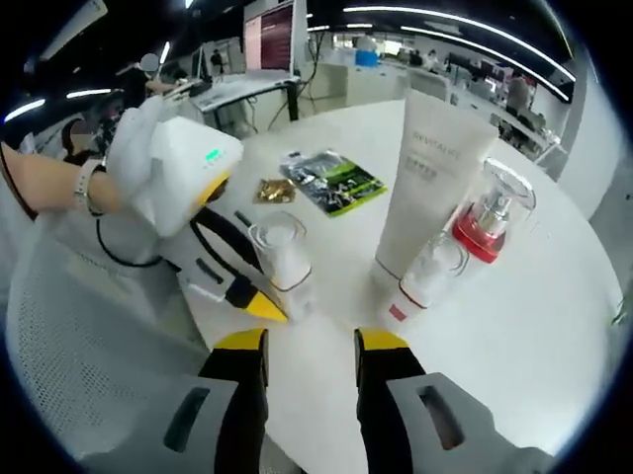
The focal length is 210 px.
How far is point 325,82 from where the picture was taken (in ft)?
9.011

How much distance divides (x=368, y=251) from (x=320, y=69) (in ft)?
11.728

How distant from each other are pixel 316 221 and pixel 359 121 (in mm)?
415

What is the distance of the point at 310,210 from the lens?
0.296m

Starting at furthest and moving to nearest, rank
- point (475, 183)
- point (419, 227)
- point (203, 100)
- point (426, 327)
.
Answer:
point (203, 100), point (426, 327), point (419, 227), point (475, 183)

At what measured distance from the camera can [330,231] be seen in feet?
0.886

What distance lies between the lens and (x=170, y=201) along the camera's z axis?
90mm

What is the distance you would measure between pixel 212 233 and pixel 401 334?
0.274 metres

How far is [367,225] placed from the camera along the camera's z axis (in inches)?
10.77

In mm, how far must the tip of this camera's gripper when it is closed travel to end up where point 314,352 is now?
74

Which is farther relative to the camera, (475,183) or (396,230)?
(396,230)

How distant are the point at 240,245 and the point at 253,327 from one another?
85mm

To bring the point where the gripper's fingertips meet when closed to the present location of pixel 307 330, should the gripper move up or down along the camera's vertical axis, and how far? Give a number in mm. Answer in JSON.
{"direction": "down", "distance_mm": 35}

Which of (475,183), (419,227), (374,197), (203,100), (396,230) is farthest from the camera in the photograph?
(203,100)

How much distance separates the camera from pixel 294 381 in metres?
0.160

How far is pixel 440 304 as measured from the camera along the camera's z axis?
196 millimetres

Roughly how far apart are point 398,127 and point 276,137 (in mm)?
340

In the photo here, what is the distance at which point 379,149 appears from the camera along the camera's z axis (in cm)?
41.0

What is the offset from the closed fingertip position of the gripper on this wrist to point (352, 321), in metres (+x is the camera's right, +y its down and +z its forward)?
(0.029, 0.028, 0.068)

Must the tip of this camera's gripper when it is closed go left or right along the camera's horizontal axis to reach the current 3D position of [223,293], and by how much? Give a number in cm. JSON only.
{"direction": "left", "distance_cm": 8.1}

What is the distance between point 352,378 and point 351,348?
0.102 feet

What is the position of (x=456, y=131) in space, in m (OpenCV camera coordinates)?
(0.078, -0.058, 0.083)

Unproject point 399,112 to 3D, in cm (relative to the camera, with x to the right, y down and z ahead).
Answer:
(31.4, -46.2, 61.6)

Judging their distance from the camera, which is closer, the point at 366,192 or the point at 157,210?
the point at 157,210

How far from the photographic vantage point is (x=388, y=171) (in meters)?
0.356

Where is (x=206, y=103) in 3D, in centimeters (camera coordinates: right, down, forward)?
(-25.6, -32.7, 38.0)

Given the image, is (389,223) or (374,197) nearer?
(389,223)
